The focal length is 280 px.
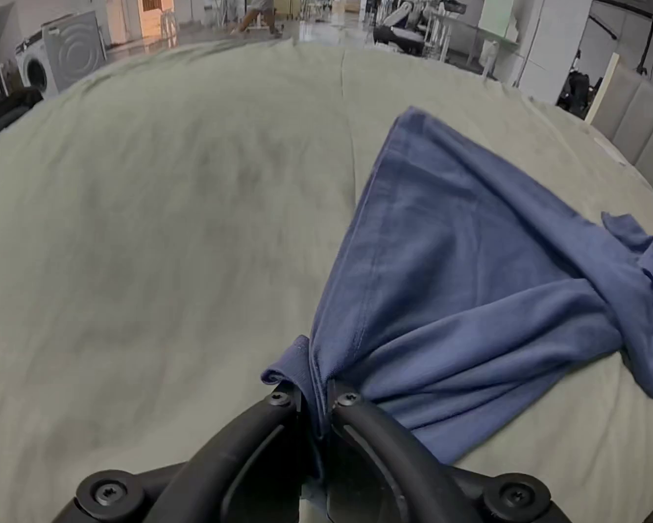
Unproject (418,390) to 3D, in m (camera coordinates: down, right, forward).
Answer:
(0.063, 0.045, 0.123)

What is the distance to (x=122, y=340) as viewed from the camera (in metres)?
0.13

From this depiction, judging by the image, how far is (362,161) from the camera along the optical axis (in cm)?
25.4

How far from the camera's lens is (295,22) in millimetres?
4507

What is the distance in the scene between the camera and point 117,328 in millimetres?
132

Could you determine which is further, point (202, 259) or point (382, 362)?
point (202, 259)

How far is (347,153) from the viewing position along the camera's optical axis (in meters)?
0.26

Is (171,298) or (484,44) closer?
(171,298)

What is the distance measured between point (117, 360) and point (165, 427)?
0.05 meters

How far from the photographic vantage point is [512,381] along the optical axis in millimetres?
129

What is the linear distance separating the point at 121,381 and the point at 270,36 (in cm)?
502.4

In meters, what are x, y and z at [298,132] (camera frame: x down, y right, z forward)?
(-0.140, -0.030, 0.280)

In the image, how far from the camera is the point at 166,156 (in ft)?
0.78

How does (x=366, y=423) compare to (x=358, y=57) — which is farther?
(x=358, y=57)

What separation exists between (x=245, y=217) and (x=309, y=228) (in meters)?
0.05

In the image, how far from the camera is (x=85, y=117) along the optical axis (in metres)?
0.31

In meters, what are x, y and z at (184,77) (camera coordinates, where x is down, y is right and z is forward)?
(-0.355, -0.269, 0.414)

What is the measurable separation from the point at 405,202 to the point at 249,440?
184 millimetres

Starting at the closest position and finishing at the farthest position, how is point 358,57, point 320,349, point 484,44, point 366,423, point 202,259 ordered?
1. point 366,423
2. point 320,349
3. point 202,259
4. point 358,57
5. point 484,44

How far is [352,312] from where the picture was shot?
13.7cm

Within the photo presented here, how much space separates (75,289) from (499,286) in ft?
0.97

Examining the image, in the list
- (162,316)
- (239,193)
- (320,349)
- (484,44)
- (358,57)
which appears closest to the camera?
(320,349)

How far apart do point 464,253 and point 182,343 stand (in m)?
0.19
